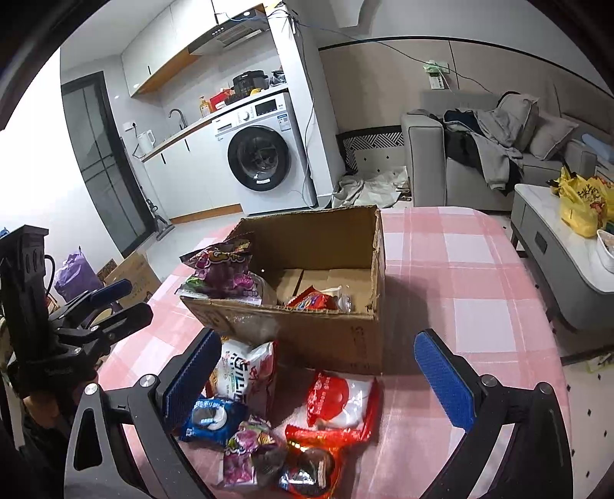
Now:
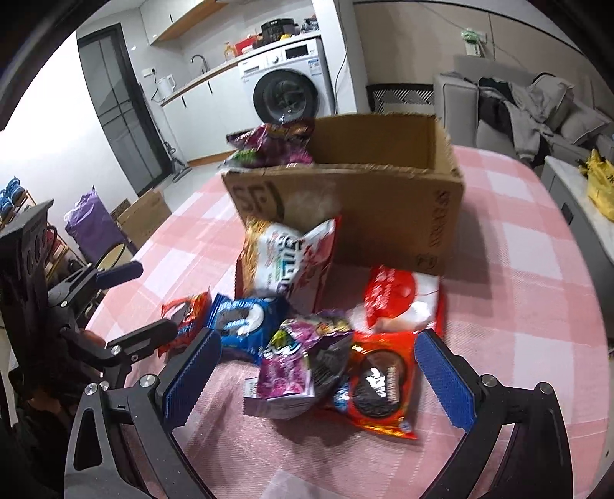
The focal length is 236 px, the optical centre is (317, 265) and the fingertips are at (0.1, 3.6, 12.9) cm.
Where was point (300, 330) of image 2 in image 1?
[244, 440]
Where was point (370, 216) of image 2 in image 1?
[301, 339]
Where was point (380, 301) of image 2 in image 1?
[316, 407]
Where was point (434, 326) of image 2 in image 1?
[363, 426]
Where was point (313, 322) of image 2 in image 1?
[257, 430]
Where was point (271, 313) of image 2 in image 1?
[233, 413]
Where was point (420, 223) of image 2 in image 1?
[346, 345]
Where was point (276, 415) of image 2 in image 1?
[238, 491]
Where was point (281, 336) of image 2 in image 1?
[233, 442]
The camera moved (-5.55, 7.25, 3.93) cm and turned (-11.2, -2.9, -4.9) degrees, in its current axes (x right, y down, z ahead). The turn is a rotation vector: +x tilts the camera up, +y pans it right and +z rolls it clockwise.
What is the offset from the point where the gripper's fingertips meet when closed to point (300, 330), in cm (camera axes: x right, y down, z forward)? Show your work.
In image 1: (244, 440)
Lens distortion: too large to triangulate
Depth by eye ≈ 15.2 cm
Right of the camera = (x - centre x) * depth / focal length = (300 - 317) * 15.2 / 236 = -1.1 cm
Down from the camera = (y - centre y) * depth / focal length = (330 - 265) * 15.2 / 236 = 4.2 cm
From the fingertips = (right, down, depth) - fingertips = (-1.1, 4.2, 15.2) - (0.1, 3.6, 12.9) = (-1.2, 0.6, 2.3) cm
Between the fingers? no
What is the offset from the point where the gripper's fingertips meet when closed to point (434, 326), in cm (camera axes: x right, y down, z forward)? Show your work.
In image 1: (363, 426)
Lens distortion: too large to triangulate
Depth by eye ≈ 17.8 cm
Right of the camera ≈ 9.9 cm
Down from the camera ≈ 5.2 cm
From the fingertips = (right, down, depth) - fingertips = (9.9, 5.2, 17.8) - (0.1, 3.6, 12.9) = (9.8, 1.6, 4.9) cm
Between the fingers? no
